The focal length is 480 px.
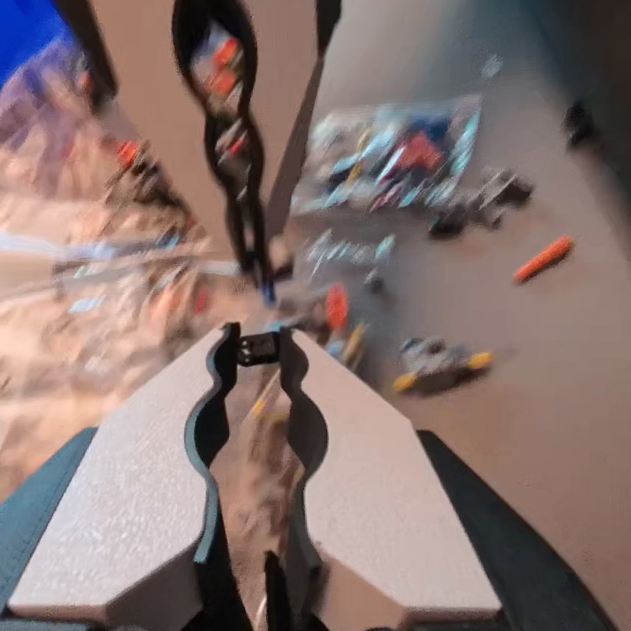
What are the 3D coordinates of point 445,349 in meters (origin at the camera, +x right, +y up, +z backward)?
(0.055, -0.017, -0.214)

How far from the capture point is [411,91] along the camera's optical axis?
11.71 inches

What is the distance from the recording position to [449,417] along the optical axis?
20.8 centimetres

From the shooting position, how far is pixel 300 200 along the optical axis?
282 mm

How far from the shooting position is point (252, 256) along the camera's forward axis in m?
0.17

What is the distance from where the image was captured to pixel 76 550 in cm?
6.2

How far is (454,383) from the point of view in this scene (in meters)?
0.21

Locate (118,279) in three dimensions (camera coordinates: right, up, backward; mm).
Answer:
(-99, 16, -233)

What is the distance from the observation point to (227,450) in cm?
21.8

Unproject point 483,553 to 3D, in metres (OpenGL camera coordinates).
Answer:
(0.024, -0.035, -0.069)

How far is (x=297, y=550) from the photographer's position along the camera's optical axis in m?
0.07

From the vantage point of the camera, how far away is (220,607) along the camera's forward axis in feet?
0.60
